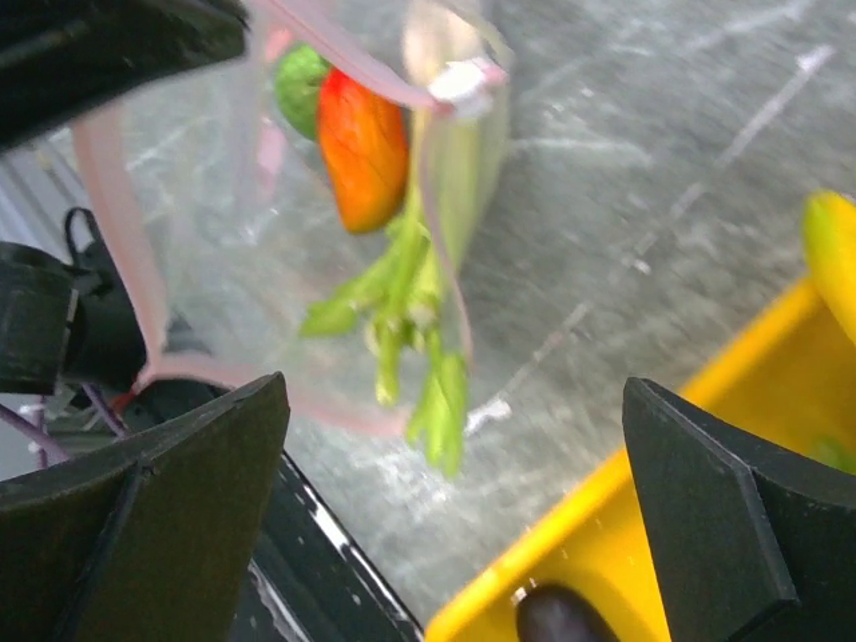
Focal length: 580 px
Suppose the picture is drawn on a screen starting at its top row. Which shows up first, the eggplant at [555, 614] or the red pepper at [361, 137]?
The red pepper
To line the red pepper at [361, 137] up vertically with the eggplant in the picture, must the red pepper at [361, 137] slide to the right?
Yes
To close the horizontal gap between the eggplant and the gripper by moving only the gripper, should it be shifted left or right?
Right
